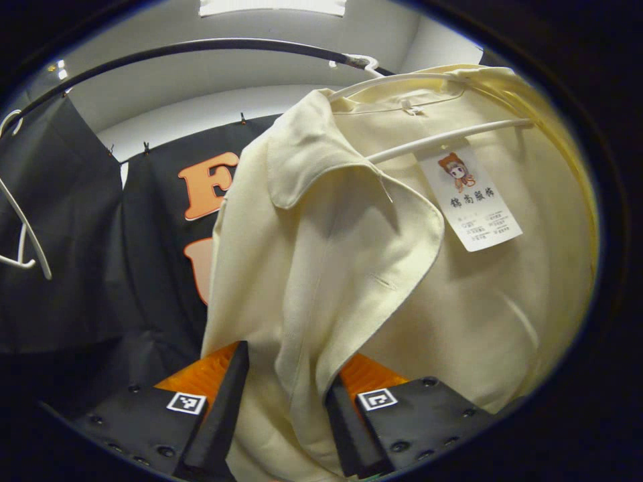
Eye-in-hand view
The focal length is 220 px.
please estimate depth for the spot at (147, 148)
A) 163.8 centimetres
B) 80.8 centimetres
C) 19.6 centimetres
D) 39.8 centimetres
Answer: B
Now determine: the spot at (329, 363) or the spot at (189, 280), which is farther from the camera?
A) the spot at (189, 280)
B) the spot at (329, 363)
Answer: A
Quick one: the spot at (327, 164) or the spot at (181, 297), which is farther out from the camera?
A) the spot at (181, 297)
B) the spot at (327, 164)
Answer: A
What's the distance to the spot at (364, 331) from the camera position?
A) 5.9 centimetres
B) 16.4 centimetres
C) 9.9 centimetres
D) 3.6 centimetres
Answer: C
How far does the camera sit from the spot at (305, 264)?
A) 3.2 centimetres
B) 7.6 centimetres
C) 11.7 centimetres
D) 4.9 centimetres
Answer: C
Between the spot at (329, 363) and the spot at (147, 148), how far is it?
A) 138.6 centimetres
B) 288.3 centimetres
Answer: A
